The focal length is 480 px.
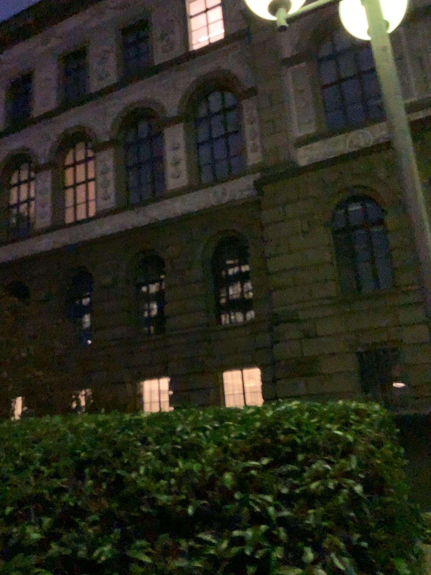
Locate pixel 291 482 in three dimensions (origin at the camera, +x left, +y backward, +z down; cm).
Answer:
(-27, -170, 71)

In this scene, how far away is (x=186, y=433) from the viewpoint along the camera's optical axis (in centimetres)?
221

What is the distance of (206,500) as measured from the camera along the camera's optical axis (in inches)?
68.3

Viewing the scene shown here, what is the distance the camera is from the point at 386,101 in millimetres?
2842

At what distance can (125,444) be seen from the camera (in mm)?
2168

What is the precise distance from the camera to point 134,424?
8.05 ft

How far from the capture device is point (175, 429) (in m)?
2.29

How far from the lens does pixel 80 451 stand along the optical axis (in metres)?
2.18

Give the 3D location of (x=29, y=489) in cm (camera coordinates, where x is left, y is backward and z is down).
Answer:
(74, -193, 83)

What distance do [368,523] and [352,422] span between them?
61cm

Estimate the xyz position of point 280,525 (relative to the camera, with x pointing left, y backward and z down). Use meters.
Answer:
(-0.21, -1.54, 0.78)

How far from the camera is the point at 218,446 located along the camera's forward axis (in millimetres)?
2012

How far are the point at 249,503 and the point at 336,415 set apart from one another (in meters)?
0.87

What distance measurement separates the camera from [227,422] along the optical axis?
2.27m

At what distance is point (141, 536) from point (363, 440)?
95 centimetres
